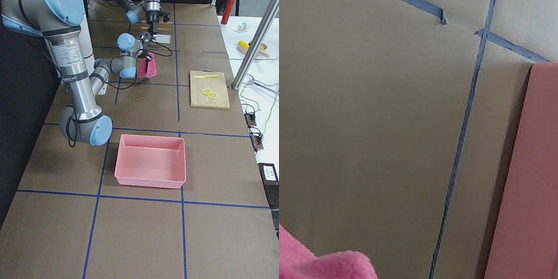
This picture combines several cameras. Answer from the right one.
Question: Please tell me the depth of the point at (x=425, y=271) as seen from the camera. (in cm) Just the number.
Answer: 64.5

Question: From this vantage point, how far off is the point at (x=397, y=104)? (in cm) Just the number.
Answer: 55.3

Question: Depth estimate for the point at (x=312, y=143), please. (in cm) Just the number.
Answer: 47.4

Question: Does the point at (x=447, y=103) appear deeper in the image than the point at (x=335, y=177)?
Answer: yes

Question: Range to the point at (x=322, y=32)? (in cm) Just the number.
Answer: 45.7

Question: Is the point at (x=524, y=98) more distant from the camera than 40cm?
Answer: yes

